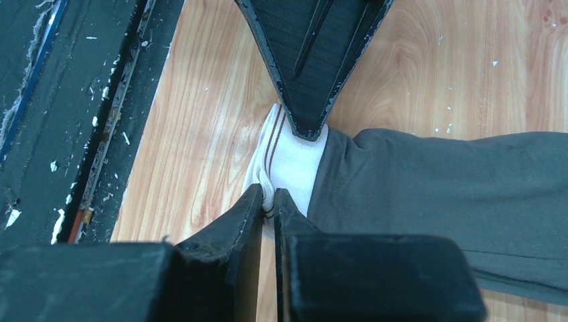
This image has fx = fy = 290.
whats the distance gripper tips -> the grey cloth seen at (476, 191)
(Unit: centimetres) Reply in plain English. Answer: About 12.5 cm from the grey cloth.
